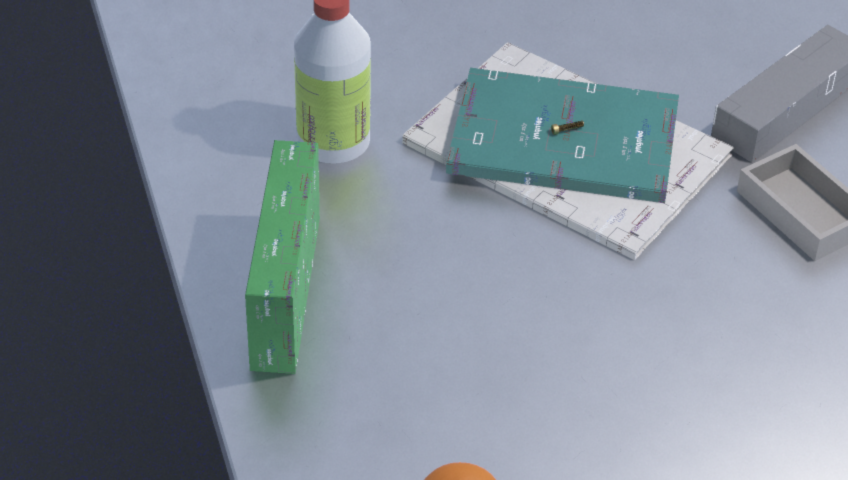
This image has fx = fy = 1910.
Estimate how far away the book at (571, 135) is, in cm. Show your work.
Real span ≈ 18.7 cm
Edges: (457, 121), (671, 148)
Apparent span = √((671 - 457)² + (148 - 121)²) = 216 px
Depth = focal length × real span / apparent span = 1910 × 18.7 / 216 = 165.4 cm
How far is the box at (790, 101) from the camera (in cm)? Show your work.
Real span ≈ 5.8 cm
Edges: (766, 69), (805, 121)
Apparent span = √((805 - 766)² + (121 - 69)²) = 65 px
Depth = focal length × real span / apparent span = 1910 × 5.8 / 65 = 170.4 cm
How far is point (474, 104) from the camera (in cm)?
168.9
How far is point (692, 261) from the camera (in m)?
1.588
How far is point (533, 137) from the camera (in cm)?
165.9
